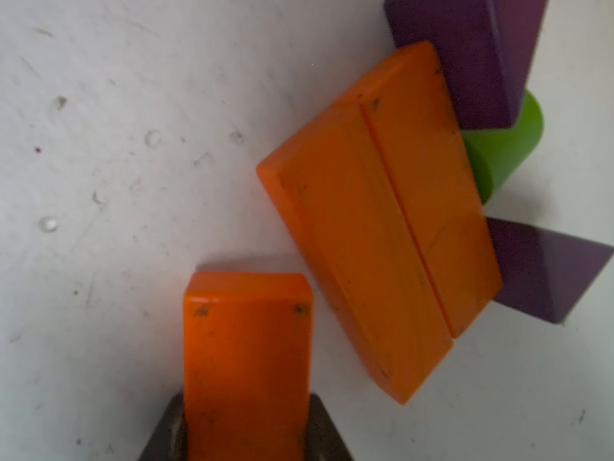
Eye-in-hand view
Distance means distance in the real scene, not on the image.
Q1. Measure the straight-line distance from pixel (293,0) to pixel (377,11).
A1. approximately 1.2 inches

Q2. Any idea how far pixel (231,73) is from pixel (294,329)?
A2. approximately 2.4 inches

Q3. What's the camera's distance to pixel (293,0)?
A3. approximately 3.6 inches

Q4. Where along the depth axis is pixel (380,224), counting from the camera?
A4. approximately 4.1 inches

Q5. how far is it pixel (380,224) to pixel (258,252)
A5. approximately 1.4 inches

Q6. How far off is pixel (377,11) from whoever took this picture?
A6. approximately 4.2 inches

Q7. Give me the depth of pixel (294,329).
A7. approximately 3.1 inches

